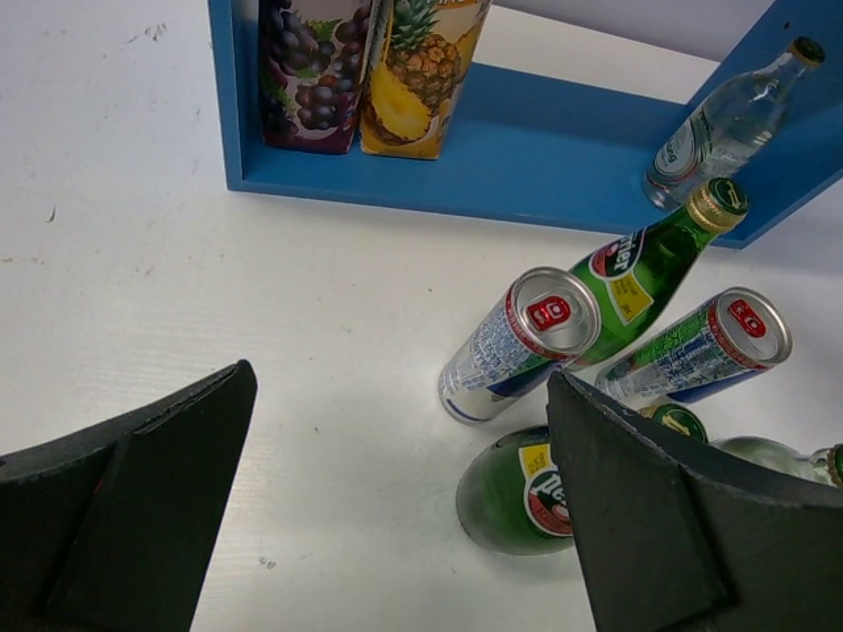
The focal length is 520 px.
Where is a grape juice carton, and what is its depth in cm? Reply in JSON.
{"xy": [311, 40], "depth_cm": 32.9}
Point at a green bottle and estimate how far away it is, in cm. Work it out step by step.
Pixel: (510, 494)
Edge pixels: (496, 442), (523, 555)
Size in pixels = √((523 - 496)² + (555 - 442)²) = 116 px
Actual size ≈ 6.0 cm
Distance = focal length × actual size / size in pixels = 520 × 6.0 / 116 = 26.9 cm
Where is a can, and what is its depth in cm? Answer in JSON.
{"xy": [543, 323], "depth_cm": 26.5}
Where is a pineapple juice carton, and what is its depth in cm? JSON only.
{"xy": [426, 38], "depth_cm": 34.6}
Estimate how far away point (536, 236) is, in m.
0.47
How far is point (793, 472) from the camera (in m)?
0.26
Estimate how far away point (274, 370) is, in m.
0.35
